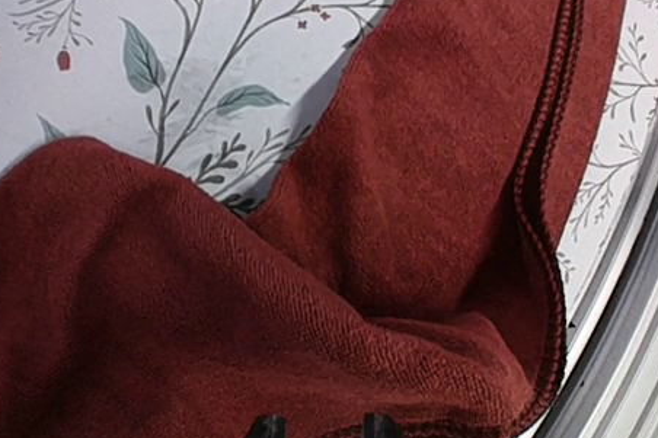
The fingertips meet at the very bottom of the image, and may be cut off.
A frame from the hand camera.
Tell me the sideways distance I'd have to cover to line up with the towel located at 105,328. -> Maybe 7.2 cm to the left.
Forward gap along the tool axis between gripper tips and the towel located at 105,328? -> 5.1 cm ahead.
